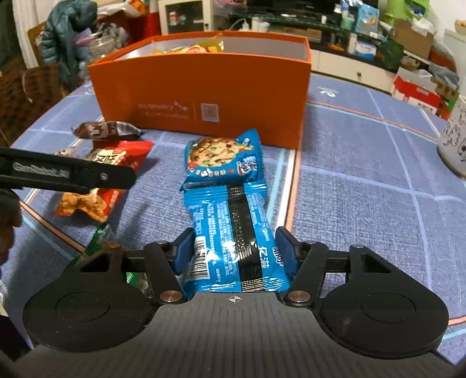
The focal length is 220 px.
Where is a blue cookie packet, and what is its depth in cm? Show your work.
Location: (215, 160)
Opposite edges: (185, 163), (261, 154)
Apparent size = sqrt((261 - 185)^2 + (163 - 154)^2) = 77 px
Physical size ≈ 7.0 cm
Distance = focal length * physical size / apparent size = 220 * 7.0 / 77 = 20.0 cm
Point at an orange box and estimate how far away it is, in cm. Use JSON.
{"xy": [254, 84], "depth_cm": 19.3}
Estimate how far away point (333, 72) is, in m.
1.222
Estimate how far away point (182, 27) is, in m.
1.457
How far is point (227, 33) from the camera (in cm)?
29.8
